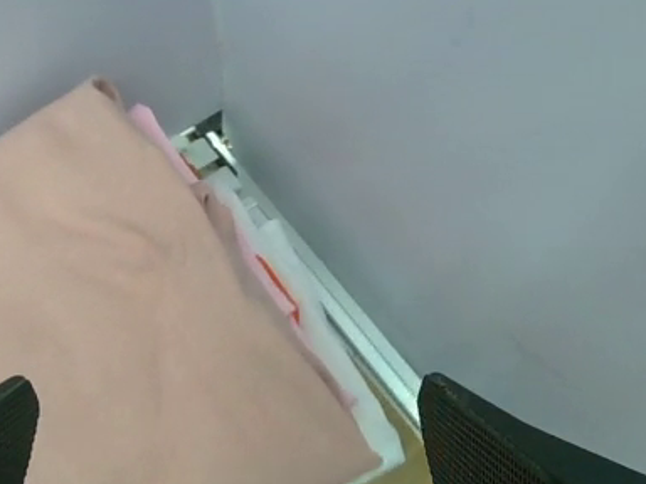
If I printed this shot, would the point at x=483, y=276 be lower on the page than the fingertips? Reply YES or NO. NO
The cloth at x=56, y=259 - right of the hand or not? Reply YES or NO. NO
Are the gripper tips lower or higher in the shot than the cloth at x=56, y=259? lower
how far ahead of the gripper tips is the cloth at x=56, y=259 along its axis 6.1 inches
